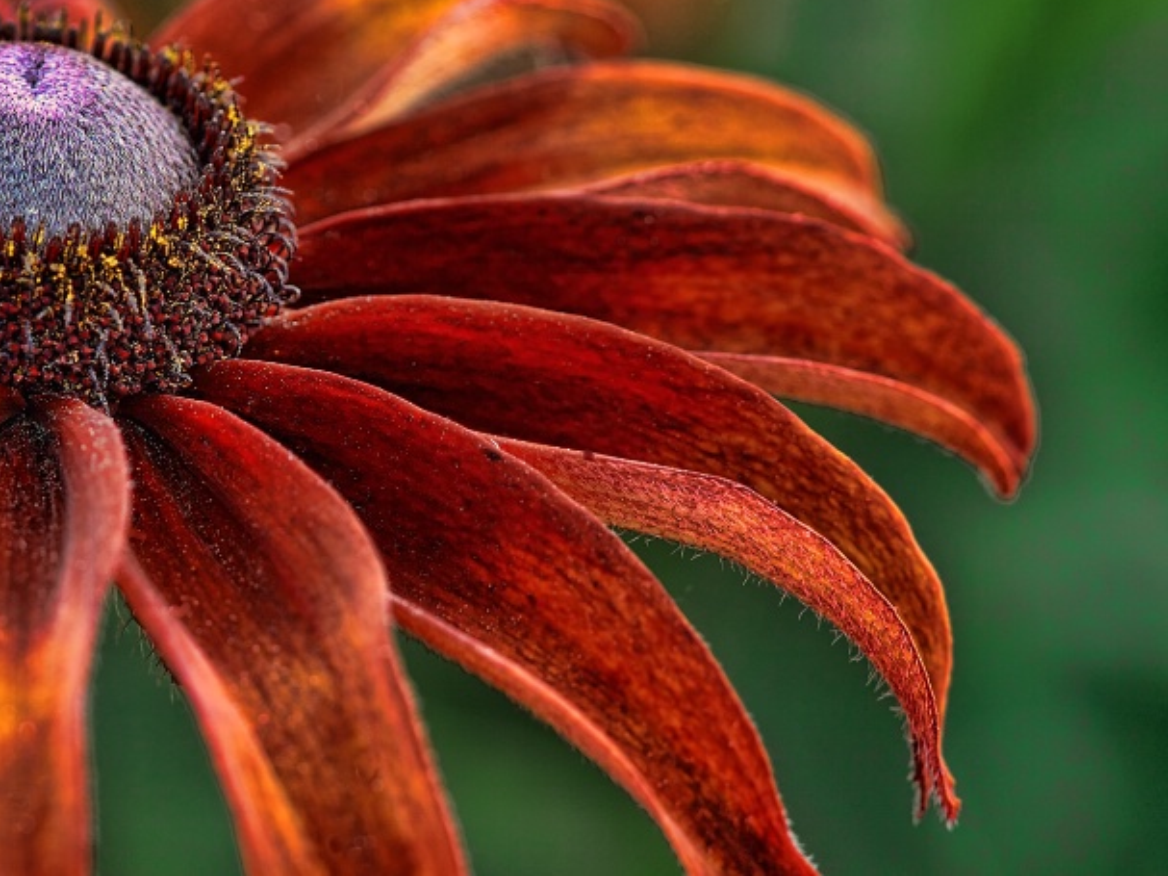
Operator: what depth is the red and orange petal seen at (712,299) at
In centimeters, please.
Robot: 12.4 cm.
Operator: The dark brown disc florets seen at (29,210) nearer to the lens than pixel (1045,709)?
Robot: Yes.
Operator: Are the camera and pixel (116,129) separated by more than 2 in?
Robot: Yes.
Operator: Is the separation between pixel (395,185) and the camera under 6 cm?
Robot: No.
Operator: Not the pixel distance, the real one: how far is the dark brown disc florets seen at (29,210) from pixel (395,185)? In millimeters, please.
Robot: 24 mm.
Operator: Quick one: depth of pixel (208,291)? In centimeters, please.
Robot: 11.8 cm.
